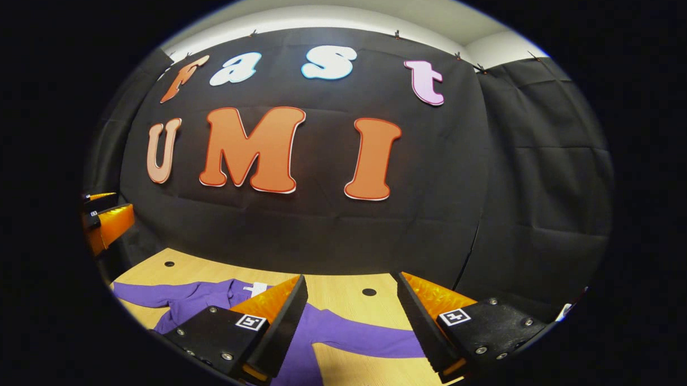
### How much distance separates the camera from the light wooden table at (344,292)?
The light wooden table at (344,292) appears at a camera distance of 21.7 inches.

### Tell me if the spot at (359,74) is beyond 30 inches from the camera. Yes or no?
no

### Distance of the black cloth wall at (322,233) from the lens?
From the lens, the black cloth wall at (322,233) is about 24.4 inches away.

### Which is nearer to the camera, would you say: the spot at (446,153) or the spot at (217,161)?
Of the spot at (217,161) and the spot at (446,153), the one nearer the lens is the spot at (217,161).

